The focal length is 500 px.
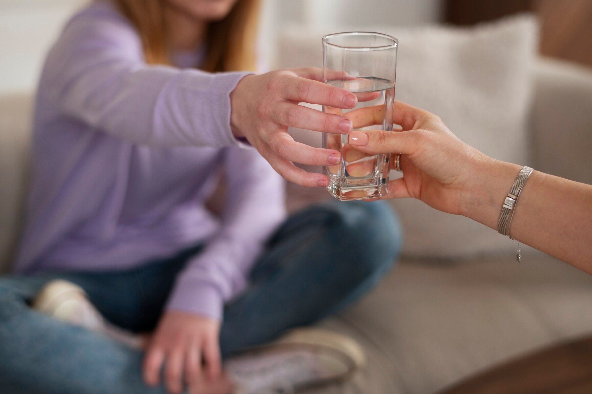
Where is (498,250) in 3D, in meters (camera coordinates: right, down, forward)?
(0.52, 0.14, 1.29)

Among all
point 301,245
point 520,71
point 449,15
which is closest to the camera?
point 301,245

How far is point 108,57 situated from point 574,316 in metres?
1.08

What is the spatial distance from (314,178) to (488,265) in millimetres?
903

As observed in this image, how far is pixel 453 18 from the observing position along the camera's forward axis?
270 cm

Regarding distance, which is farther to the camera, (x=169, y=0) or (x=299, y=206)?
(x=299, y=206)

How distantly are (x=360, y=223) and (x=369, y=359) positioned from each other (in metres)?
0.27

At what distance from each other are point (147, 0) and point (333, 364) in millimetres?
781

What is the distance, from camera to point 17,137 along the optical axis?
47.7 inches

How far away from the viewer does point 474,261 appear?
4.25 feet

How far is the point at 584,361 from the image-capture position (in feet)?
2.83

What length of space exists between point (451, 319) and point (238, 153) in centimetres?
60

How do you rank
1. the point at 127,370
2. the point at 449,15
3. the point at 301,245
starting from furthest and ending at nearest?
1. the point at 449,15
2. the point at 301,245
3. the point at 127,370

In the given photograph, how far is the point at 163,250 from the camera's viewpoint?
1.12 m

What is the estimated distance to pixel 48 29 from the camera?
2225 mm

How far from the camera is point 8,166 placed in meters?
1.17

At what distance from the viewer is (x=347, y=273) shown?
1001 millimetres

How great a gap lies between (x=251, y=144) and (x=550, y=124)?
0.83m

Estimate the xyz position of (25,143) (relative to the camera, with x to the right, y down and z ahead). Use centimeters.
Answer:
(-66, -13, 123)

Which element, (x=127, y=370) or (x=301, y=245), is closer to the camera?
(x=127, y=370)

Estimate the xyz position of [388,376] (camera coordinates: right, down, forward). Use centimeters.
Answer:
(18, 35, 98)

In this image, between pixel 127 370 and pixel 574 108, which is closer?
pixel 127 370

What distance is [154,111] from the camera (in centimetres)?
64
